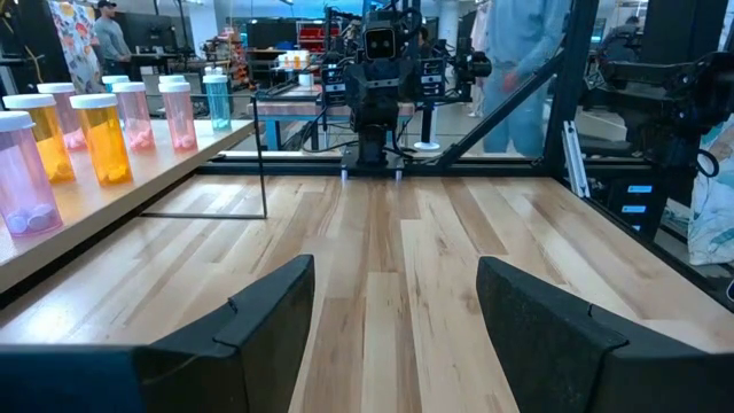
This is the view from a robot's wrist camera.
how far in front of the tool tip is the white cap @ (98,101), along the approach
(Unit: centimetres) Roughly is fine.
Around 17 cm

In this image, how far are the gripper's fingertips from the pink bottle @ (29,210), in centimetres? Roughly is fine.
Around 22 cm

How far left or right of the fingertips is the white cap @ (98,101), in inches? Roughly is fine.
8 in left

